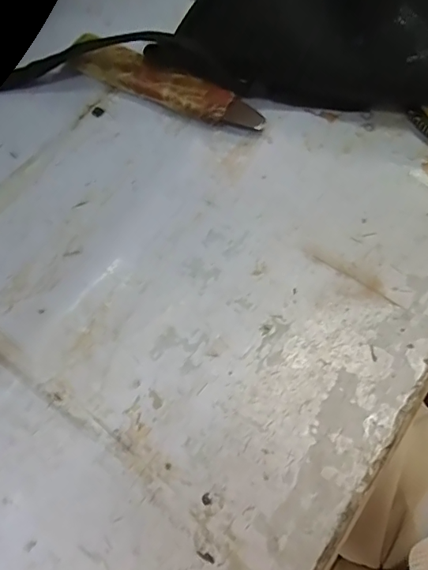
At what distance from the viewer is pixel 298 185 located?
1.115 feet

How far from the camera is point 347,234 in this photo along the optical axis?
32.1 centimetres

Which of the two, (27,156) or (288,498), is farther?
(27,156)

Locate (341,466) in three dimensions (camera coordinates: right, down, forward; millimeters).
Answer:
(76, 108, 261)

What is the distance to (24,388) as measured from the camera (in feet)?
0.934

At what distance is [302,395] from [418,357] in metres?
0.079

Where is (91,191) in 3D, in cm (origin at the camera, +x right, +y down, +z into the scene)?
(-9.6, -7.3, 34.3)

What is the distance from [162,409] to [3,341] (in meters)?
0.119

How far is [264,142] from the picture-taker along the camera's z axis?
355 millimetres

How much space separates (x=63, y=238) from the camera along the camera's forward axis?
32.8 centimetres

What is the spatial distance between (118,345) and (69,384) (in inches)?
1.56

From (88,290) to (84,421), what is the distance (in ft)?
0.293

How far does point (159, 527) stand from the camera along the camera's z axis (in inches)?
9.91

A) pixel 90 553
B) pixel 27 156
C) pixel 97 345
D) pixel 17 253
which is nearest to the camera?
pixel 90 553

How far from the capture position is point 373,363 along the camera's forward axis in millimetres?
283

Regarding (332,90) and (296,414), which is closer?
(296,414)

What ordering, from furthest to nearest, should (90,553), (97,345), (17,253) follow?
(17,253) > (97,345) > (90,553)

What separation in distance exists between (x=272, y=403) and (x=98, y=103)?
0.286 metres

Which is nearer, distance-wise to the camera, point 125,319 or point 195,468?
point 195,468

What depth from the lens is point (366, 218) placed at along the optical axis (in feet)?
1.068

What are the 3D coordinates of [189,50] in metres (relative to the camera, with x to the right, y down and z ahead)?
(-0.020, -0.197, 0.368)

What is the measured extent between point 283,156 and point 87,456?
0.260 meters

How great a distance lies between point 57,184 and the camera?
34.8 cm
